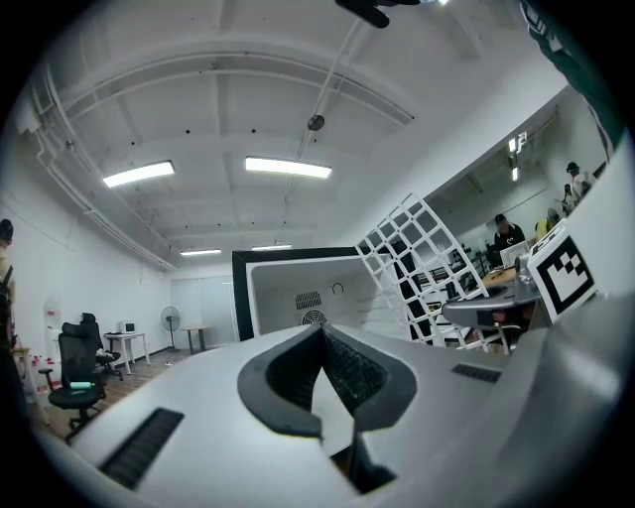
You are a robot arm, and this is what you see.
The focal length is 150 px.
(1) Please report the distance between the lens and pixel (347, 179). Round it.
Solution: Roughly 319 cm.
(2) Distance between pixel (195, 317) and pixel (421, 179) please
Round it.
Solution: Roughly 617 cm.
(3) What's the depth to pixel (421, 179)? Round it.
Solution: Roughly 189 cm.
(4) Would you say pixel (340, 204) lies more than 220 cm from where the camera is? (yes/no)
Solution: Yes.
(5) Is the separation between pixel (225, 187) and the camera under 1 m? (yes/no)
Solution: No.
